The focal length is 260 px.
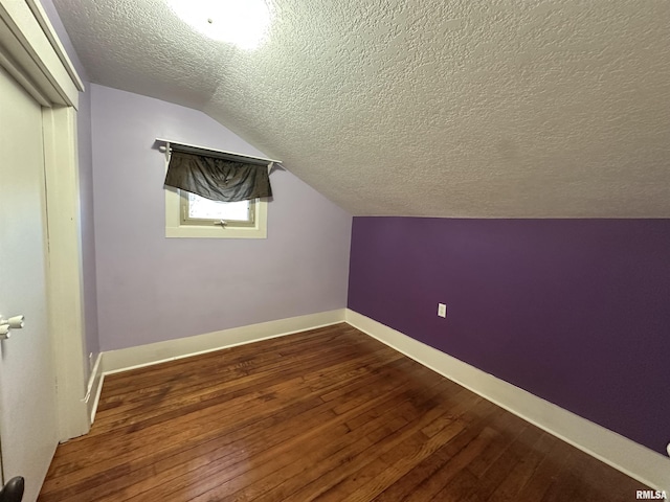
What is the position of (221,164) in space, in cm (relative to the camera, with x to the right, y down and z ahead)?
(-102, -78, 231)

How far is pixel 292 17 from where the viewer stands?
1118mm

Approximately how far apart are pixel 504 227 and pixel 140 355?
3.13m

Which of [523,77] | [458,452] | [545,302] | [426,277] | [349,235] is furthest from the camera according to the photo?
[349,235]

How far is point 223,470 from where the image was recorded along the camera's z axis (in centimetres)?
131

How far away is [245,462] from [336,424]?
0.57 m

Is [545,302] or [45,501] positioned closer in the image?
[45,501]

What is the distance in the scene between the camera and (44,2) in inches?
41.1

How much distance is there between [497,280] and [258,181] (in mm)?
2281

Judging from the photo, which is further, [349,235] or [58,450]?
[349,235]

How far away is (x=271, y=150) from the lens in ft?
7.98

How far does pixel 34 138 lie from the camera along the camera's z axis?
3.70 ft

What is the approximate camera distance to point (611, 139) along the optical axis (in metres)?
1.07

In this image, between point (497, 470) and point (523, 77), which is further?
point (497, 470)

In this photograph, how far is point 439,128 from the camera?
1362 millimetres

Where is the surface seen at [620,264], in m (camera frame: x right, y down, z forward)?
(1.65, 0.08, 1.48)

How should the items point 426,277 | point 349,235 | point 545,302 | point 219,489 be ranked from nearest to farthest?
1. point 219,489
2. point 545,302
3. point 426,277
4. point 349,235

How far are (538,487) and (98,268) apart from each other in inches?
122

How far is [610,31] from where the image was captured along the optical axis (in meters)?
0.78

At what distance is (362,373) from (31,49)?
8.37 feet

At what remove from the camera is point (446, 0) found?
2.81 feet

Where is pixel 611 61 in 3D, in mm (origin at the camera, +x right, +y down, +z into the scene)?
(905, -621, 840)

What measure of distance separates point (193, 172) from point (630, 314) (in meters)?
3.14
